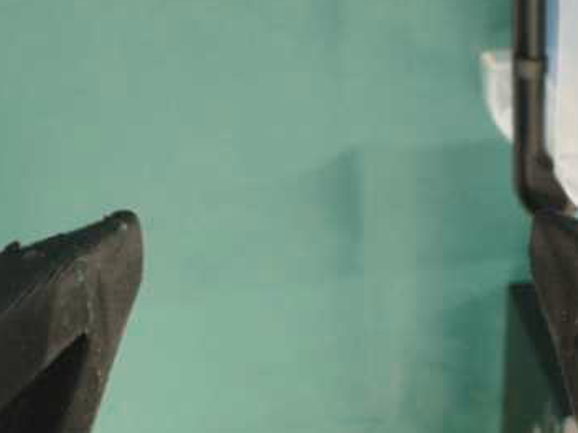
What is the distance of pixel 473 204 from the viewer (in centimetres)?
41.4

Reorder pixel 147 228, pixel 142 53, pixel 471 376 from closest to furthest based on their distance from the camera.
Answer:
pixel 142 53 → pixel 147 228 → pixel 471 376

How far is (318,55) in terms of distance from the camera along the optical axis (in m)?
0.382

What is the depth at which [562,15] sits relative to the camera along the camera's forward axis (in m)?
0.230

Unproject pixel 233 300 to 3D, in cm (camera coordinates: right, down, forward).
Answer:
(-2.3, 3.4, 42.7)

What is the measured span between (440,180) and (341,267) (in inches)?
2.11

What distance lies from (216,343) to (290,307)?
35 mm

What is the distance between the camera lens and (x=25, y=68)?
37.8 centimetres

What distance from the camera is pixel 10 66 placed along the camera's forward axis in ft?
1.237

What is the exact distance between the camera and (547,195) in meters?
0.301

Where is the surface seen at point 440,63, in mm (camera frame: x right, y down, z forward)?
(56, -57, 386)

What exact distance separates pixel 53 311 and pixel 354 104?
0.899 ft

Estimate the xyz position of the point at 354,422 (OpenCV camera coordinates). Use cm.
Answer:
(2.9, 9.0, 45.9)

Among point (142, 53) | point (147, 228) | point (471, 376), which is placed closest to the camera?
point (142, 53)

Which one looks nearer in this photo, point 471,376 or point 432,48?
point 432,48

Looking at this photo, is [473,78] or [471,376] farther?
[471,376]

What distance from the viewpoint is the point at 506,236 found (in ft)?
1.382

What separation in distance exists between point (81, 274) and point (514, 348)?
12.43 inches

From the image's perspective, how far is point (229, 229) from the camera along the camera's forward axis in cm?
41.2

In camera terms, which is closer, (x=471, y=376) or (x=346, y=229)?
(x=346, y=229)

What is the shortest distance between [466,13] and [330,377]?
16.5 cm

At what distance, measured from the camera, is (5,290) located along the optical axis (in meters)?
0.122

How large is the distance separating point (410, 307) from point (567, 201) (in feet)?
0.482
